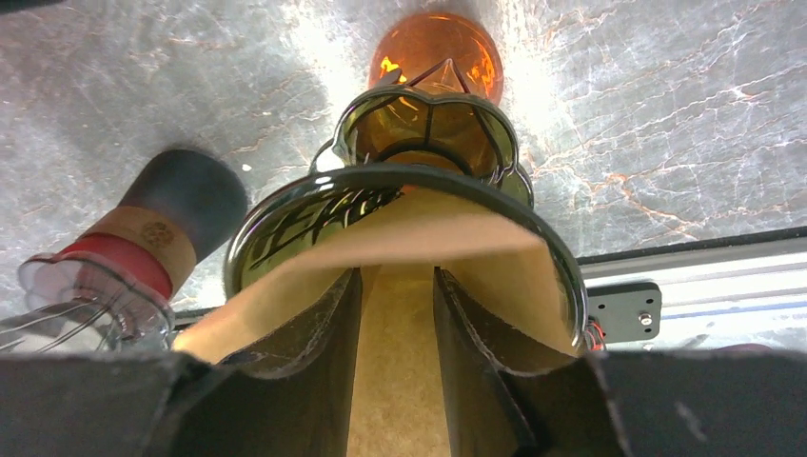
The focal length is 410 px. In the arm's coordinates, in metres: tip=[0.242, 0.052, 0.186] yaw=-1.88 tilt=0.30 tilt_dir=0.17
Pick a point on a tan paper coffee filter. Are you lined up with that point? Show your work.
Tan paper coffee filter: at (438, 223)
Spot straight below the gripper: (432, 110)
Error right in the picture ≈ 0.015 m
Error up in the picture ≈ 0.042 m (measured in the arm's xy plane; from this camera angle, the point appears below the landing spot)
Picture right, in the arm's axes = (cos(yaw), sin(yaw)) = (cos(-1.88), sin(-1.88)) = (-0.304, -0.953)
Picture up, in the arm's axes = (-sin(yaw), cos(yaw)) = (0.953, -0.304)
Move = error right × picture right + error up × picture up = 0.015 × (-0.304, -0.953) + 0.042 × (0.953, -0.304) = (0.035, -0.027) m
Goal = tip + move = (0.242, 0.052) + (0.035, -0.027) = (0.277, 0.025) m
Length of the move = √(0.035² + (-0.027)²) = 0.044 m
Lined up (within 0.02 m)? 0.044 ≥ 0.02, so no
